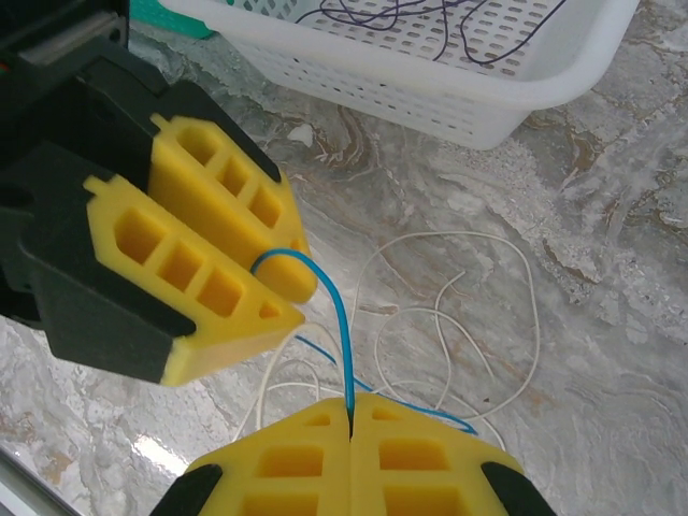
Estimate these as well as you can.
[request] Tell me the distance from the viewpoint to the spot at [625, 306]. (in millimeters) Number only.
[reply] 244
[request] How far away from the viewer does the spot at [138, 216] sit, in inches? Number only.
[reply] 3.7
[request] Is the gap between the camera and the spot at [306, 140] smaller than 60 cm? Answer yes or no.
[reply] yes
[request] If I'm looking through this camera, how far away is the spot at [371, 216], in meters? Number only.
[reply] 0.290
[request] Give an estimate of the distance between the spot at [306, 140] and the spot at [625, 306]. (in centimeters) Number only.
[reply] 23.9
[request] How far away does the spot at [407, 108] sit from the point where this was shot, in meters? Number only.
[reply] 0.263
